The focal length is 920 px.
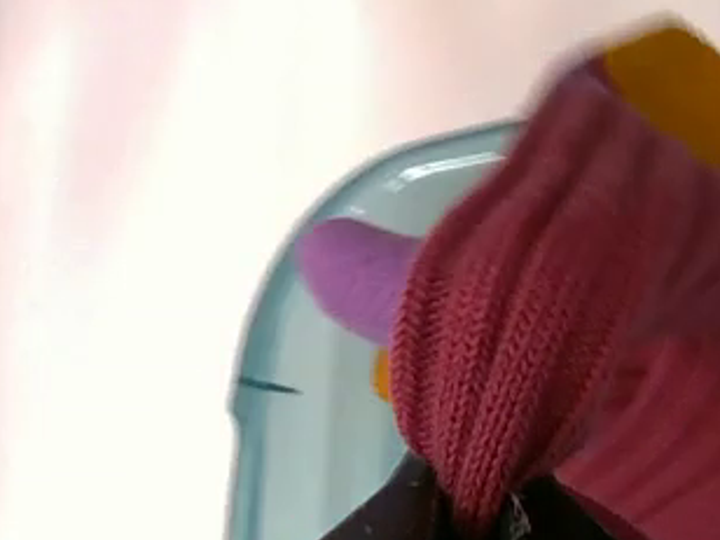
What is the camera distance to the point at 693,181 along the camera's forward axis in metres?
0.14

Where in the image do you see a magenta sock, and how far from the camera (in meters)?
(550, 312), 0.105 meters

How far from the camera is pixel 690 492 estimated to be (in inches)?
8.15

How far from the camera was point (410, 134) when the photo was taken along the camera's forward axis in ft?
1.34

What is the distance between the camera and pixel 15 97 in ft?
2.05

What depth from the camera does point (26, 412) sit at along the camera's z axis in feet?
1.76

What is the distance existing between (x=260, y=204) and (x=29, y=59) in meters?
0.25

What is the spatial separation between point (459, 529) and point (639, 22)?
29.6cm

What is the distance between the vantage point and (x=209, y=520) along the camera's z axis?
431mm

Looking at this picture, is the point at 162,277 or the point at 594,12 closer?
the point at 594,12

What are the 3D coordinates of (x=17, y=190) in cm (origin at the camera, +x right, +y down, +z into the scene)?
(-20.6, -4.8, 59.6)

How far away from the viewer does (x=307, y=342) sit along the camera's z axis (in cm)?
32.0

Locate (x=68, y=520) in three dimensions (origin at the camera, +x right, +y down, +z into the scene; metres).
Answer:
(-0.148, 0.129, 0.493)

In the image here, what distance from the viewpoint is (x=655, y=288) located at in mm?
119

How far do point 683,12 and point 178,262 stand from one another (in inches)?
10.94

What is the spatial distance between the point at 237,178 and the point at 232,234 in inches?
1.15
